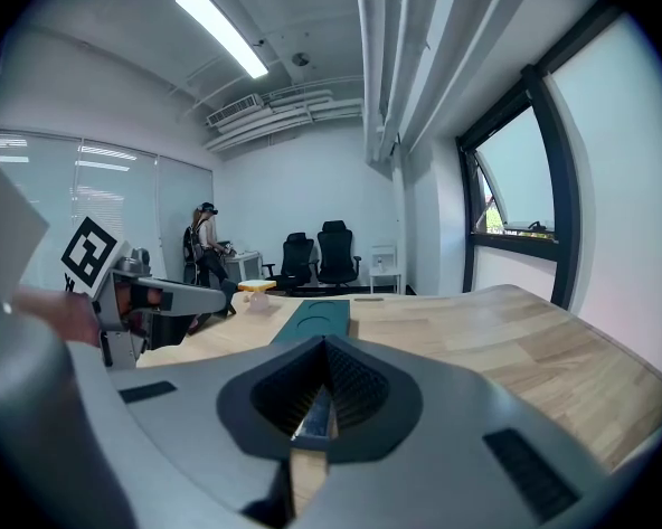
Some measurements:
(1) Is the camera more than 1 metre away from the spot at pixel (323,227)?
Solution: Yes
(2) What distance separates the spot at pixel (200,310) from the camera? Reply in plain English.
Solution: The distance from the camera to the spot at pixel (200,310) comes out to 0.16 metres.
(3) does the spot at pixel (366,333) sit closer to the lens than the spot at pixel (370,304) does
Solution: Yes
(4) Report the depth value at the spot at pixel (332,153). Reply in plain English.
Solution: The camera is separated from the spot at pixel (332,153) by 2.31 metres.
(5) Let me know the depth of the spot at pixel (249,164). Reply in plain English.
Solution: The estimated depth of the spot at pixel (249,164) from the camera is 2.54 metres.
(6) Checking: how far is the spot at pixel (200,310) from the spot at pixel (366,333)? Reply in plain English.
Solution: The estimated distance from the spot at pixel (366,333) to the spot at pixel (200,310) is 0.41 metres.
